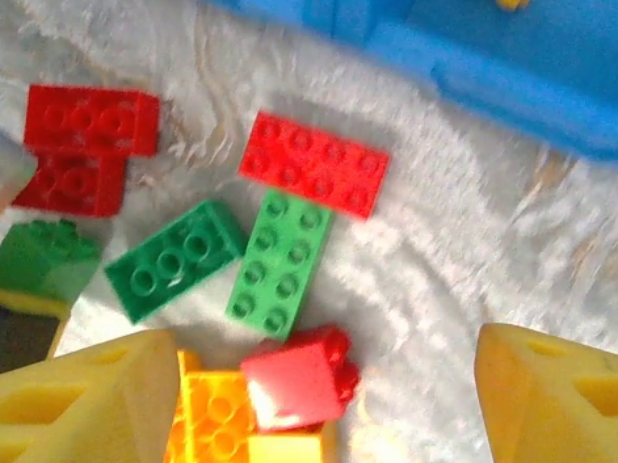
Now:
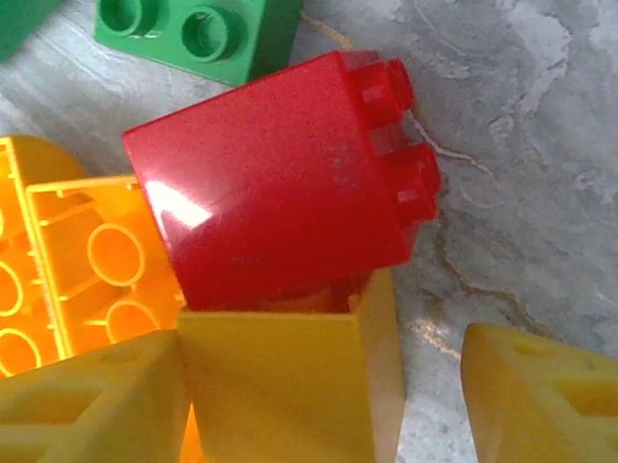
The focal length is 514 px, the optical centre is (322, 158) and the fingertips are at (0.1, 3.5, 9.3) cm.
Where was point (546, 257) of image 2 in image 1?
[403, 415]
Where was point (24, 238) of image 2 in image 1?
[179, 396]
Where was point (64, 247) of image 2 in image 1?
[197, 403]
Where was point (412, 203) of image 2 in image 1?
[345, 397]
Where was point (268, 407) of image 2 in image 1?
out of view
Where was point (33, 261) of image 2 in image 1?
[182, 409]
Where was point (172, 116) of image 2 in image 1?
[262, 357]
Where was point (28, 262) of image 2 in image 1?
[179, 409]
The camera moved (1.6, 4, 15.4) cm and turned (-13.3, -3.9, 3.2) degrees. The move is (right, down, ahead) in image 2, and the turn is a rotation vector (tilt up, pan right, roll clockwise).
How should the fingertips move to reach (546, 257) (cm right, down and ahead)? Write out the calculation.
Match in image 1: (403, 415)
Lens distortion: small
With the camera's turn undone = (403, 415) rotated by (13.3, 3.9, -3.2) degrees = (441, 276)
Disparity in x = 441 − 546 = -105 px
Pixels from centre = 441 − 322 = 119 px
Depth = (focal length × move right − pixels from centre × move ahead) ÷ disparity = (514 × 1.6 − 119 × 15.4) ÷ (-105) = (822.4 − 1832.6) ÷ (-105) = -1010.2 ÷ (-105) = 9.6 cm
Right of the camera = (x − centre x) × depth ÷ focal length = (546 − 322) × 9.6 ÷ 514 = 4.2 cm
Down from the camera = (y − centre y) × depth ÷ focal length = (257 − 158) × 9.6 ÷ 514 = 1.8 cm
Offset = (right, down, depth) − fingertips = (4.2, 1.8, 9.6) − (0.1, 3.5, 9.3) = (4.1, -1.7, 0.3) cm
Between the fingers? maybe
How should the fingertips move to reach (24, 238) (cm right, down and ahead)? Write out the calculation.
Match in image 1: (179, 396)
Lens distortion: small
With the camera's turn undone = (179, 396) rotated by (13.3, 3.9, -3.2) degrees = (234, 266)
Disparity in x = 234 − 24 = 210 px
Pixels from centre = 234 − 322 = -88 px
Depth = (focal length × move right − pixels from centre × move ahead) ÷ disparity = (514 × 1.6 − (-88) × 15.4) ÷ 210 = (822.4 − (-1355.2)) ÷ 210 = 2177.6 ÷ 210 = 10.4 cm
Right of the camera = (x − centre x) × depth ÷ focal length = (24 − 322) × 10.4 ÷ 514 = -6.0 cm
Down from the camera = (y − centre y) × depth ÷ focal length = (238 − 158) × 10.4 ÷ 514 = 1.6 cm
Offset = (right, down, depth) − fingertips = (-6.0, 1.6, 10.4) − (0.1, 3.5, 9.3) = (-6.1, -1.9, 1.1) cm
Between the fingers? no
